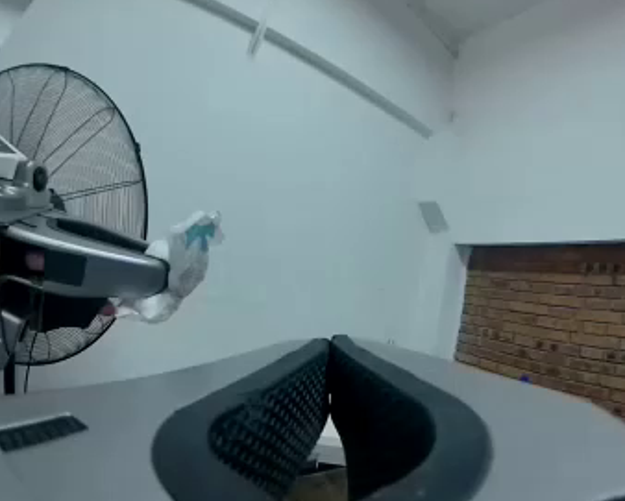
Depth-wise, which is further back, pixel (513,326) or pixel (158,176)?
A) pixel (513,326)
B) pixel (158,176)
A
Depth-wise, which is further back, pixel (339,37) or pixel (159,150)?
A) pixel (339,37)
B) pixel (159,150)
A
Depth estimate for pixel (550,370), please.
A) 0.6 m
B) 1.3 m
B
